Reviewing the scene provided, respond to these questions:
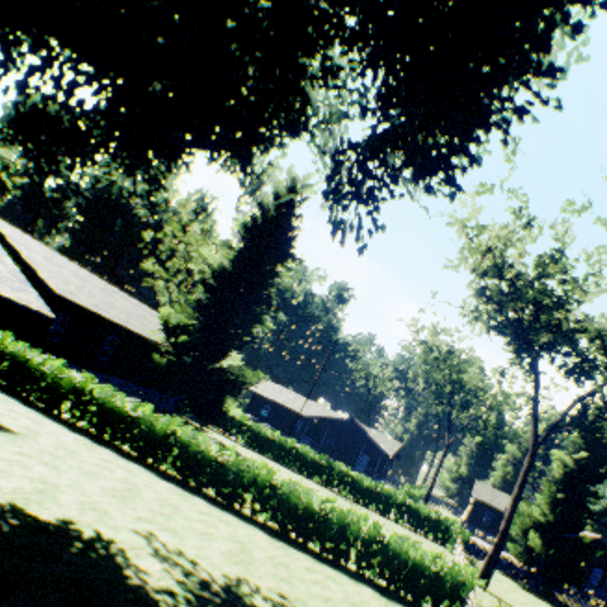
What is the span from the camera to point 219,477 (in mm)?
22503

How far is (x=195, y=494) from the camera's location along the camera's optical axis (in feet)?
71.4

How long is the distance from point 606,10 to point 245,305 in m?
34.3

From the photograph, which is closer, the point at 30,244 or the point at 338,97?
the point at 338,97

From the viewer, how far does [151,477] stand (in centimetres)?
2127

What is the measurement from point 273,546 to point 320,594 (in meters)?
3.52

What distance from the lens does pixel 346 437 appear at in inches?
3016

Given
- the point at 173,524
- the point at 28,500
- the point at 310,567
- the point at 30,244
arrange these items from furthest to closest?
the point at 30,244 > the point at 310,567 > the point at 173,524 > the point at 28,500

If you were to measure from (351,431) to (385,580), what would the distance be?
51966mm

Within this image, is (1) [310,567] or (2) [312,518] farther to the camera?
(2) [312,518]

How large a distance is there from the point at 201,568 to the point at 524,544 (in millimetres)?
37240

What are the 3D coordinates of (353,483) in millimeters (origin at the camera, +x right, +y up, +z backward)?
(4039, -14418, -45611)

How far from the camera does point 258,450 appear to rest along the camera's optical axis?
48610 mm

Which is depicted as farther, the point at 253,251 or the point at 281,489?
the point at 253,251

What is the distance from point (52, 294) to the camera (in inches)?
1330

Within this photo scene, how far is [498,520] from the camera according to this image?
7194 centimetres

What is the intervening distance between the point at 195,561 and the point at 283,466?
32.7m

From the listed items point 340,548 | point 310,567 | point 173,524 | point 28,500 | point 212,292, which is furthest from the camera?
point 212,292

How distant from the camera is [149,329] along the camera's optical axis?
43215 millimetres

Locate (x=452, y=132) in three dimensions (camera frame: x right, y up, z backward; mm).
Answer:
(2997, 3318, -11977)

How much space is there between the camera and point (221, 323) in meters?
43.0

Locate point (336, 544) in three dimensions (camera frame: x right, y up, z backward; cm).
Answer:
(124, -889, -2086)

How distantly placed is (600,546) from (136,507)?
65918 mm
